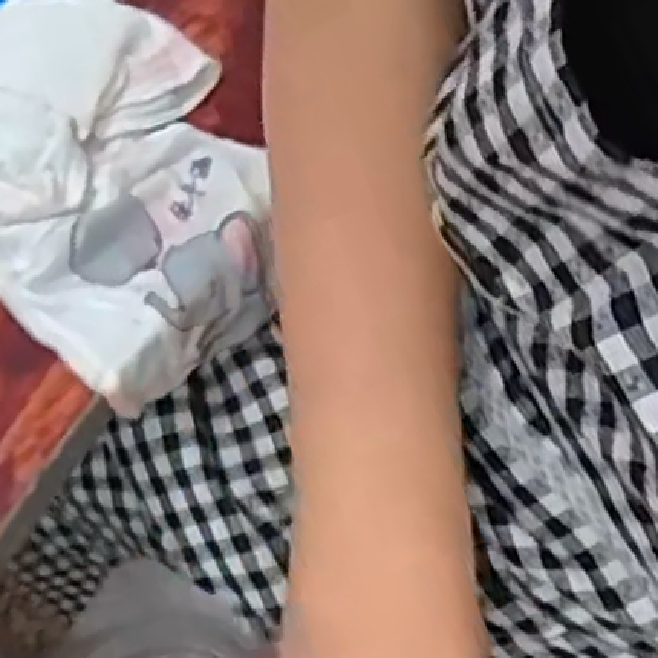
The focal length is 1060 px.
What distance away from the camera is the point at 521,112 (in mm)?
199

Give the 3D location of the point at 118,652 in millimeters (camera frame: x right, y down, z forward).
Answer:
(-77, 115, 393)

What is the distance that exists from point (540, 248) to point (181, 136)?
20.2 centimetres

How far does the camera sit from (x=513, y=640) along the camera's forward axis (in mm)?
383

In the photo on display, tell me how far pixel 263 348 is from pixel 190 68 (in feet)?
0.38

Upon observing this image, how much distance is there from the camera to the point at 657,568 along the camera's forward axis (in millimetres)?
322

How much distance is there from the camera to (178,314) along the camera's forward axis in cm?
36.3

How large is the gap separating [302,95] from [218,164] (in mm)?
76

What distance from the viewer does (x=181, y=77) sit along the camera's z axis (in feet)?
1.36

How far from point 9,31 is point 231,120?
97 millimetres

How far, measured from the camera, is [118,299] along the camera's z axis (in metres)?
0.36

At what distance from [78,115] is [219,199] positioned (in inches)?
2.55

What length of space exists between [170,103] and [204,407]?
0.394ft

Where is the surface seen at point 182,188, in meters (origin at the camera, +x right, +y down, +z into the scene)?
(-0.055, -0.053, 0.394)

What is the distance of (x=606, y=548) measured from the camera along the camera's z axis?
35.1 centimetres

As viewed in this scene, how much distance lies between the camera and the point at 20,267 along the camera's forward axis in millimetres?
364

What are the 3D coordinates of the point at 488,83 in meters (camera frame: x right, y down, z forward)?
(0.031, -0.049, 0.211)

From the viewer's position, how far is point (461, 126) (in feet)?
0.74
